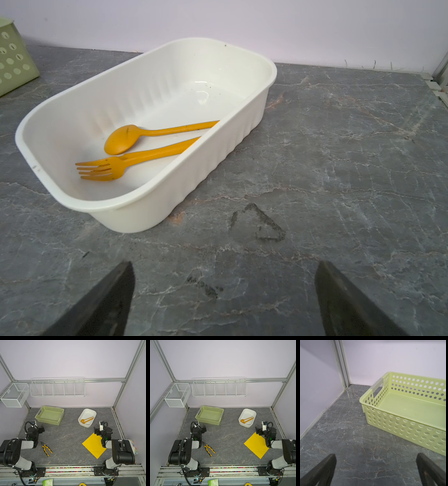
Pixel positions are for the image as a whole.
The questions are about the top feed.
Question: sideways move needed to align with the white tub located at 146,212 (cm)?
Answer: Left: 5.5 cm.

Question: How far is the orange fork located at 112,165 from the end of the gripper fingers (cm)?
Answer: 17.4 cm.

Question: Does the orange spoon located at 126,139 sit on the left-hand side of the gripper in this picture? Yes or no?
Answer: Yes.

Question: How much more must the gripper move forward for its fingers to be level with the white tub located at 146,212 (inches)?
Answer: 2.4 in.

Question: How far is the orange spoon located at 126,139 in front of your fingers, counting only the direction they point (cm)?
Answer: 16.4 cm.

